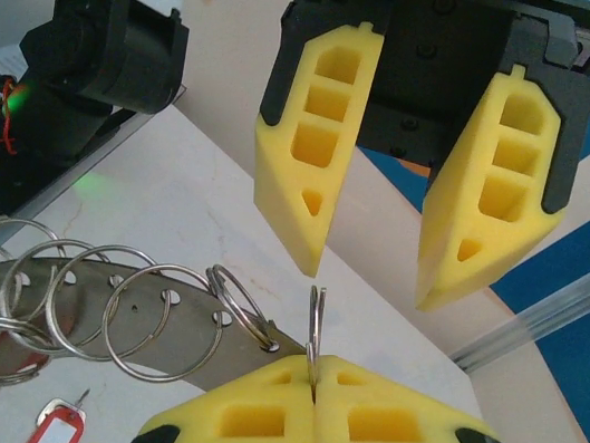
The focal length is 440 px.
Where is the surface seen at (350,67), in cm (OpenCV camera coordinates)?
(1.5, -4.2, 12.0)

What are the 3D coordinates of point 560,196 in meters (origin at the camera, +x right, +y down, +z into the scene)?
(0.065, -0.006, 0.105)

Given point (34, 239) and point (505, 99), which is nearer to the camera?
point (505, 99)

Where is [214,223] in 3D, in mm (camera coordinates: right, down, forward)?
(-88, 2, 487)

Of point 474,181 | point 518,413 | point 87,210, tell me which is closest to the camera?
point 474,181

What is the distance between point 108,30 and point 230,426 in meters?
0.272

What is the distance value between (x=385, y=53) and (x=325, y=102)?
40 mm

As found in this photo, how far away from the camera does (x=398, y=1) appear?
0.127 meters

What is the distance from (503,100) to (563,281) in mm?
789

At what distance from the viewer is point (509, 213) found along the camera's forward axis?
0.110m

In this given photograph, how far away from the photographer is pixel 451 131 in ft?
0.499

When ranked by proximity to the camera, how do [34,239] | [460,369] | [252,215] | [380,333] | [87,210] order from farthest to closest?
[460,369]
[380,333]
[252,215]
[87,210]
[34,239]

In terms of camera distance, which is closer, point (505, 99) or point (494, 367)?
point (505, 99)

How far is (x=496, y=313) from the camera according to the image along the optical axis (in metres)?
0.810

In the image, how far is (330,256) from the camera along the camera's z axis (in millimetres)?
665

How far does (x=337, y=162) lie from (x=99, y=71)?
23.1 cm

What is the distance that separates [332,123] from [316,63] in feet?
0.059

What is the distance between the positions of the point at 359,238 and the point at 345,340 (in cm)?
24.1

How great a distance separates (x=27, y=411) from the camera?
240 millimetres

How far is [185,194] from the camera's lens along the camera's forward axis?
480 millimetres

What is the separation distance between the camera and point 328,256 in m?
0.661

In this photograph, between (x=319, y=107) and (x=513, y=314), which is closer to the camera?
(x=319, y=107)

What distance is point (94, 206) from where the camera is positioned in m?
0.370
